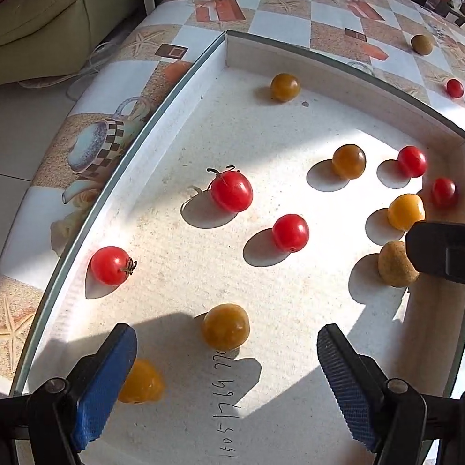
> To slip past the white tray at pixel (x=341, y=66) without contact, should the gripper travel along the left or right part of the frame?
left
> If this photo were flipped top-to-bottom, on which side of centre would the white tray at pixel (x=341, y=66) be: left or right?
right
